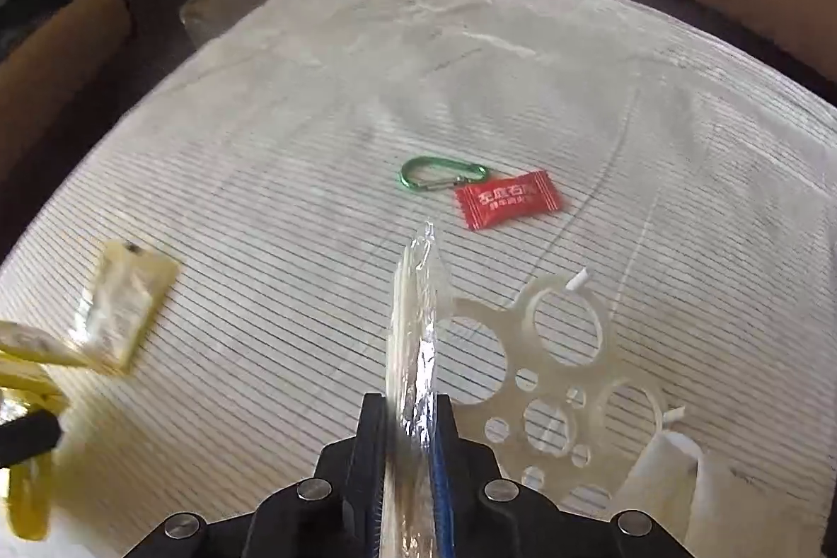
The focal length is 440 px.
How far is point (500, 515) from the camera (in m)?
0.069
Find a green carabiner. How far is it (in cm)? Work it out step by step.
Position in the image: (439, 175)
Edge pixels: (397, 176), (489, 167)
Span in the image = √((489 − 397)² + (176 − 167)²) = 92 px
Physical span ≈ 4.6 cm
Distance = focal length × physical span ÷ span in the image = 440 × 4.6 ÷ 92 = 22.0 cm
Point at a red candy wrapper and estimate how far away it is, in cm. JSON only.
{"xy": [509, 199], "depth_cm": 19.5}
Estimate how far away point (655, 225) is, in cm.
18.3
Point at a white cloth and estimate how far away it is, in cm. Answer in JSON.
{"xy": [718, 500], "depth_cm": 12.2}
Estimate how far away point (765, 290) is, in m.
0.160
